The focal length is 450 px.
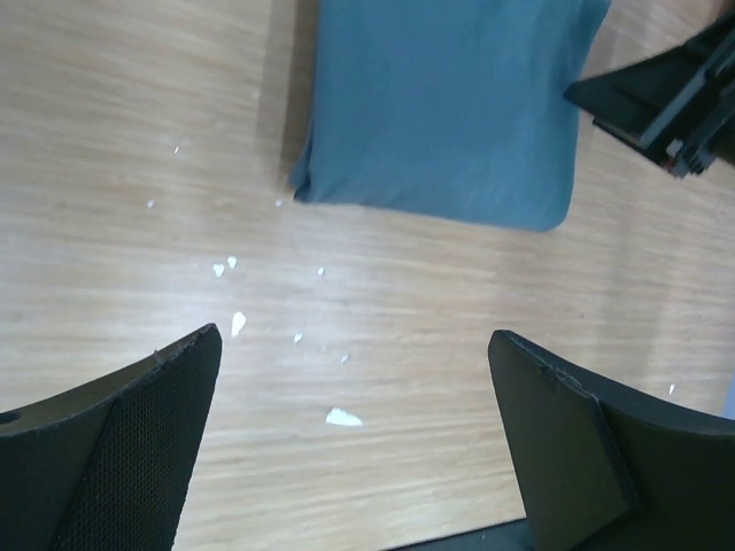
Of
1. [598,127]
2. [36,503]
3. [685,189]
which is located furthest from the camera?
[685,189]

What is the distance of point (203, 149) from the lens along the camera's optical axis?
0.285 m

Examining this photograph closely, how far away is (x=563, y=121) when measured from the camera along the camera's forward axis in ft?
1.246

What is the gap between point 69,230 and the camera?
26.2cm

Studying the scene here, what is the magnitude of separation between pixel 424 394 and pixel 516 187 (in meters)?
0.198

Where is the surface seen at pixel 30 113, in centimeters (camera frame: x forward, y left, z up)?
(24.2, 18.4, 9.0)

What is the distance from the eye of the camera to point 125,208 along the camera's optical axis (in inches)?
10.74

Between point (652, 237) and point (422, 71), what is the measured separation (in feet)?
1.218

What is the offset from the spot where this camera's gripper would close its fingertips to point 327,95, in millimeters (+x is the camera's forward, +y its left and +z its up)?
(127, 22, 130)

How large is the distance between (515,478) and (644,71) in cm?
41.3

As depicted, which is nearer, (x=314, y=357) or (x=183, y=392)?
(x=183, y=392)

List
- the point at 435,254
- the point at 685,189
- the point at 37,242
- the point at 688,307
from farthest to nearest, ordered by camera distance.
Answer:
the point at 688,307
the point at 685,189
the point at 435,254
the point at 37,242

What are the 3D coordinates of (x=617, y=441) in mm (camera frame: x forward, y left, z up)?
(76, -42, -28)

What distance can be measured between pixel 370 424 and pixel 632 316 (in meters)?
0.351

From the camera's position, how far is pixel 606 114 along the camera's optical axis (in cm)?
32.5

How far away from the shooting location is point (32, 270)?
0.847ft

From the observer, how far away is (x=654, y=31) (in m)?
0.445

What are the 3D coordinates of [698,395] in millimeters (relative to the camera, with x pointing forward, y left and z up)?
(649, -481, -171)

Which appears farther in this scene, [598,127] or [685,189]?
[685,189]

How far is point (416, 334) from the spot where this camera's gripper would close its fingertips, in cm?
25.0

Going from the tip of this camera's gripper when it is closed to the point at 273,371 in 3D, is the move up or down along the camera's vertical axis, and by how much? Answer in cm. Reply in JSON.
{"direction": "down", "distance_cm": 5.2}

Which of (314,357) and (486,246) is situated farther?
(486,246)

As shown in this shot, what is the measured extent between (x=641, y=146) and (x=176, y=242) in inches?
12.46

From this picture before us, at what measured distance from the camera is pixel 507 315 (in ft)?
1.436

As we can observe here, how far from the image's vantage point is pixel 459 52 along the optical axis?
0.320 meters

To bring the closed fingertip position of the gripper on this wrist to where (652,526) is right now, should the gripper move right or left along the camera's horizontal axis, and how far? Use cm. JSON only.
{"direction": "right", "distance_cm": 4.8}

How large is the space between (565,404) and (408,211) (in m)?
0.269
